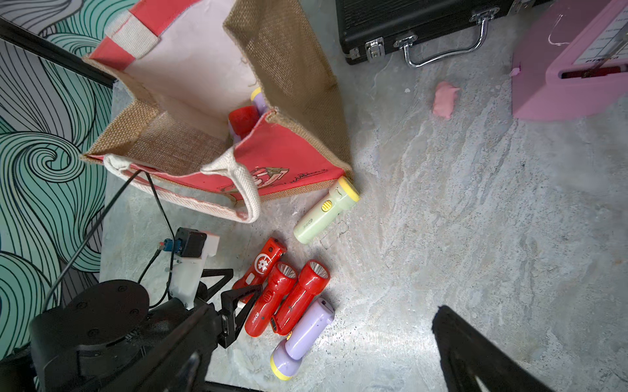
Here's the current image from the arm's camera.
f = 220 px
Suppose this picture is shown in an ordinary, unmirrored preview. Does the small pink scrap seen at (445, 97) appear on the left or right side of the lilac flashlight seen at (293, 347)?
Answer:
right
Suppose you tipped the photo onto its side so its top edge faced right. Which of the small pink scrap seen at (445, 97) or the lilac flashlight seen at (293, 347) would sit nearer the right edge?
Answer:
the small pink scrap
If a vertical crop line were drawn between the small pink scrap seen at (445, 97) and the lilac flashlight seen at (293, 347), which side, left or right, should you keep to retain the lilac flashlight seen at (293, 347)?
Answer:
left
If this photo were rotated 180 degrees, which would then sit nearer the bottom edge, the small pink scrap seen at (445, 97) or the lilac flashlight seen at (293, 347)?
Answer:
the small pink scrap
